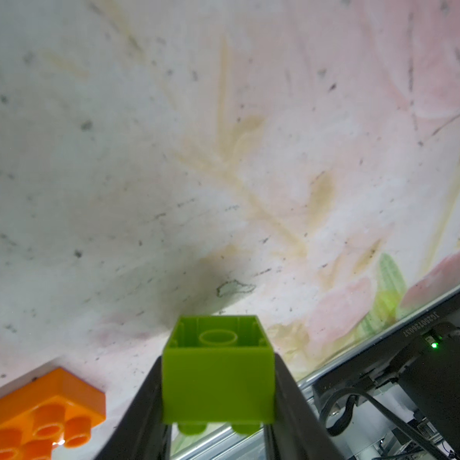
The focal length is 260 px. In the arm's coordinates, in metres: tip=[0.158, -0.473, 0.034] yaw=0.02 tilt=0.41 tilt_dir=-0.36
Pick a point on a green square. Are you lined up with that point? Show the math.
Green square: pixel (218, 379)
Spot straight below the gripper: (217, 369)
Gap right in the image ≈ -0.005 m
Gap up in the image ≈ 0.022 m (as if seen from straight overhead; perspective puts the point's pixel below the landing spot)
Image right, in the arm's axes = (cos(yaw), sin(yaw)) = (cos(0.02), sin(0.02)) = (1.000, 0.020)
Image up, in the arm's axes = (-sin(yaw), cos(yaw)) = (-0.020, 1.000)
Move = gap right × image right + gap up × image up = -0.005 × (1.000, 0.020) + 0.022 × (-0.020, 1.000) = (-0.005, 0.022) m
New position = tip + move = (0.158, -0.473) + (-0.005, 0.022) = (0.153, -0.451) m
Distance to move = √((-0.005)² + 0.022²) = 0.023 m
Lined up (within 0.02 m)? 0.023 ≥ 0.02, so no
